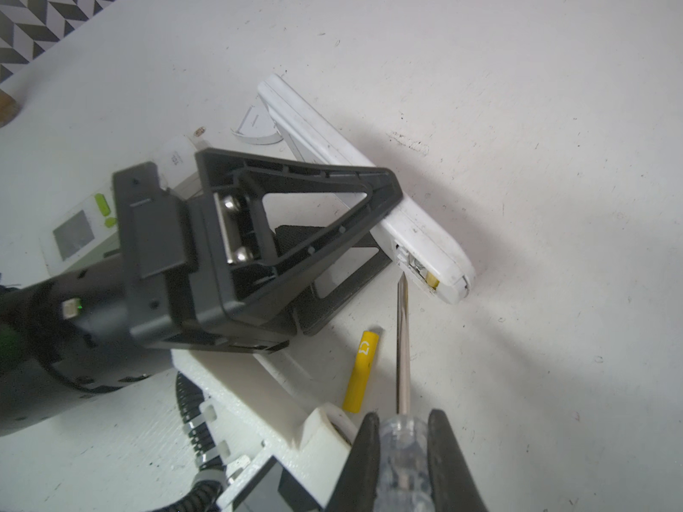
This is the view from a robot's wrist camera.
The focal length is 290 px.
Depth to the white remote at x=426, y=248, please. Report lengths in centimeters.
12.7 centimeters
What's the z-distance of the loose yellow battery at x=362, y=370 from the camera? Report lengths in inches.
6.5 inches
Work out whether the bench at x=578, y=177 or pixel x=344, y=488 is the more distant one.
the bench at x=578, y=177
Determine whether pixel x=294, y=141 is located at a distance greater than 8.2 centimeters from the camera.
yes
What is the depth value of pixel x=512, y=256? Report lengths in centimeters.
16.8 centimeters
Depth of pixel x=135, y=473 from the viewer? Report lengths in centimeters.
19.1 centimeters
